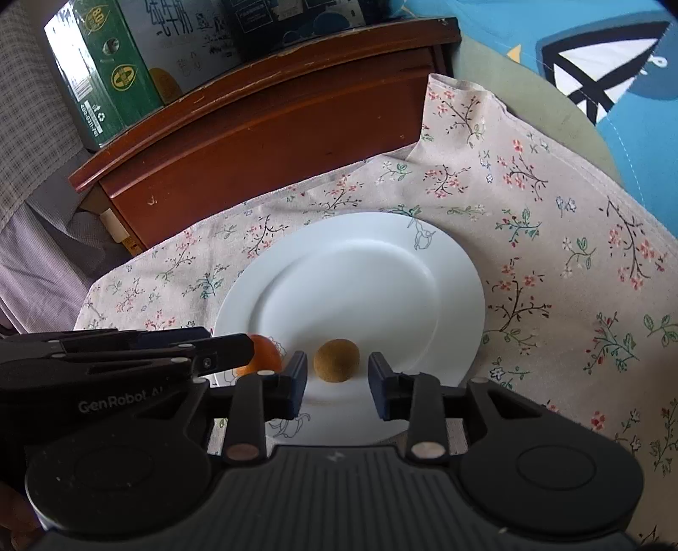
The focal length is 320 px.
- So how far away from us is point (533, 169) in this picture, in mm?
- In camera coordinates, point (533, 169) has a depth of 194 millimeters.
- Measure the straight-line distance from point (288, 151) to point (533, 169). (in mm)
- In the real scene, point (288, 151) and point (533, 169) are separated by 256 millimeters, point to point.
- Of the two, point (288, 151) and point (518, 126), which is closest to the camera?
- In the depth comparison of point (288, 151) and point (518, 126), the closer one is point (518, 126).
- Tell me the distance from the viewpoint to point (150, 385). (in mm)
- Point (150, 385) has a depth from the camera of 93 millimeters.
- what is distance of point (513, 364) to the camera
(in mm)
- Point (513, 364) has a depth from the camera of 168 millimeters.
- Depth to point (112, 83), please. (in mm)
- Seen from the camera, point (112, 83) lies at a depth of 221 millimeters.
